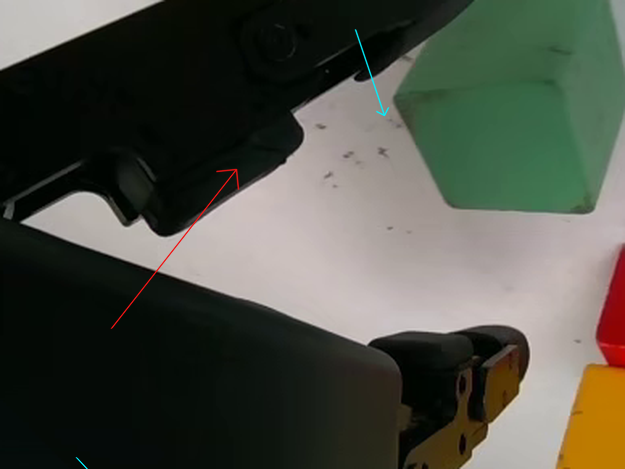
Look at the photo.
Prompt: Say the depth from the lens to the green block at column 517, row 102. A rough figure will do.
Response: 147 mm.

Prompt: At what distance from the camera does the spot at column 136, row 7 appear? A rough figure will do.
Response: 289 mm.

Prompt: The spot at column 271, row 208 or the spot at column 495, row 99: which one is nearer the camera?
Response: The spot at column 495, row 99.

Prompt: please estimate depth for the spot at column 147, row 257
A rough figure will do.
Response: 570 mm.

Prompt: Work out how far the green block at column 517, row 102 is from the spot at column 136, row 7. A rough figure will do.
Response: 205 mm.

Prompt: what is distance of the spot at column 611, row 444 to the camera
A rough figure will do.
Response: 204 mm.

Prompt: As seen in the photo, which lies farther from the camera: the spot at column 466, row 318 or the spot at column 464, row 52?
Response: The spot at column 466, row 318.

